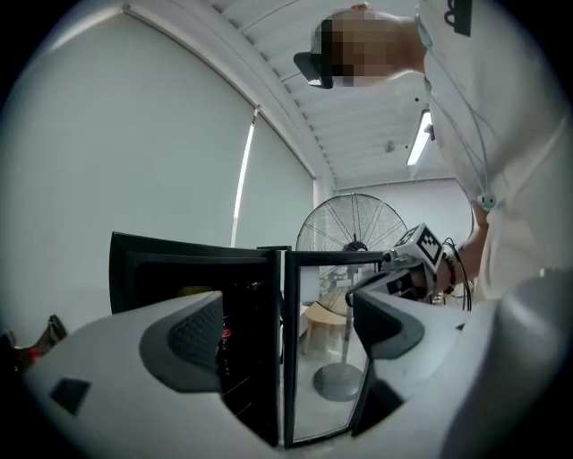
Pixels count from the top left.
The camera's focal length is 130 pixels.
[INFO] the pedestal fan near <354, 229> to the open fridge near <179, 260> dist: 88.8 centimetres.
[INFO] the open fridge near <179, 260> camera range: 16.9 centimetres.
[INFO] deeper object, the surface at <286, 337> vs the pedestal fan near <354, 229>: The pedestal fan near <354, 229>.
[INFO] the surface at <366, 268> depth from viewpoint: 43.7 centimetres.
